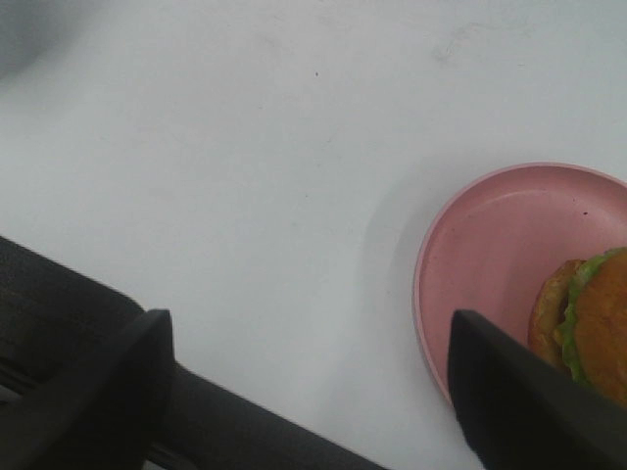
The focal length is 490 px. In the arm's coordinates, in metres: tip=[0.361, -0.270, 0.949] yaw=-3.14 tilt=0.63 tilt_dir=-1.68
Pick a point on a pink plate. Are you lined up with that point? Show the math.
Pink plate: at (527, 217)
Where the gripper would land if lowered vertically: (280, 344)
Gap right in the picture ≈ 0.175 m
Gap up in the picture ≈ 0.089 m
Picture right, in the arm's axes = (cos(yaw), sin(yaw)) = (cos(-3.14), sin(-3.14)) = (-1.000, -0.002)
Picture up, in the arm's axes = (-sin(yaw), cos(yaw)) = (0.002, -1.000)
Move = gap right × picture right + gap up × picture up = 0.175 × (-1.000, -0.002) + 0.089 × (0.002, -1.000) = (-0.175, -0.089) m
New position = tip + move = (0.361, -0.270) + (-0.175, -0.089) = (0.186, -0.359) m
Distance to move = √((-0.175)² + (-0.089)²) = 0.196 m
Lined up (within 0.02 m)? 0.196 ≥ 0.02, so no
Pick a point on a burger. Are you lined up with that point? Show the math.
Burger: at (578, 322)
Where the gripper would land if lowered vertically: (280, 344)
Gap right in the picture ≈ 0.160 m
Gap up in the picture ≈ 0.013 m
Picture right, in the arm's axes = (cos(yaw), sin(yaw)) = (cos(-3.14), sin(-3.14)) = (-1.000, -0.002)
Picture up, in the arm's axes = (-sin(yaw), cos(yaw)) = (0.002, -1.000)
Move = gap right × picture right + gap up × picture up = 0.160 × (-1.000, -0.002) + 0.013 × (0.002, -1.000) = (-0.160, -0.013) m
New position = tip + move = (0.361, -0.270) + (-0.160, -0.013) = (0.201, -0.283) m
Distance to move = √((-0.160)² + (-0.013)²) = 0.161 m
Lined up (within 0.02 m)? 0.161 ≥ 0.02, so no
